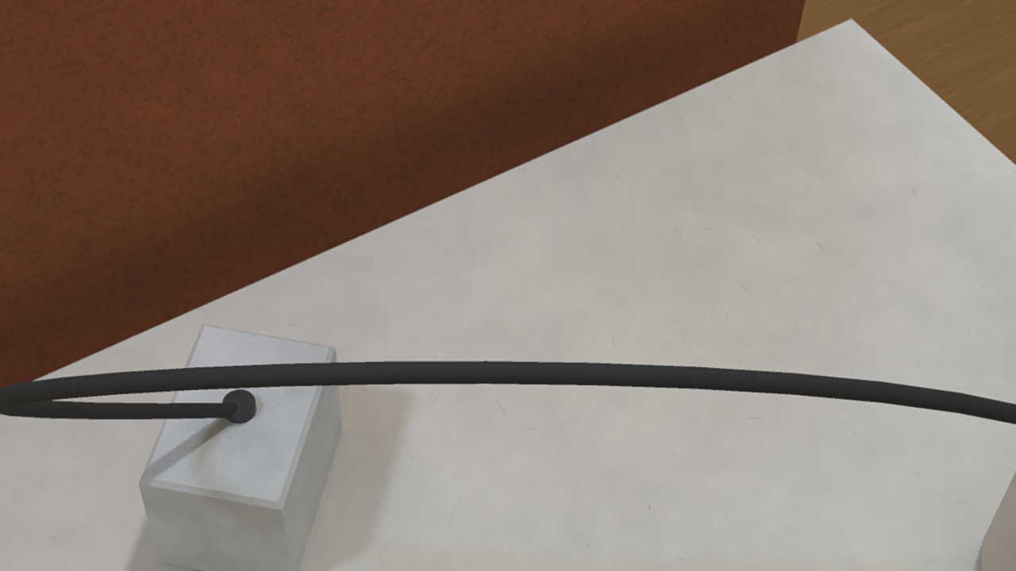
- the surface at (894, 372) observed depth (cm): 75.0
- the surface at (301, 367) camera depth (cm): 42.9
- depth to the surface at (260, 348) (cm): 67.0
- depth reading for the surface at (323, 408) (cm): 67.0
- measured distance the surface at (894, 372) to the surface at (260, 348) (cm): 28.4
